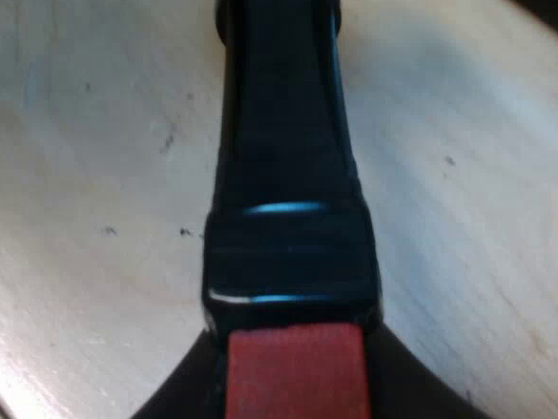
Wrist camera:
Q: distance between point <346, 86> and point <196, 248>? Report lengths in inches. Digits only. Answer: 3.6
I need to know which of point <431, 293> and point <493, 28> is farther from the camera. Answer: point <493, 28>
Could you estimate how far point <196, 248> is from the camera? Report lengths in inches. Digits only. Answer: 8.2
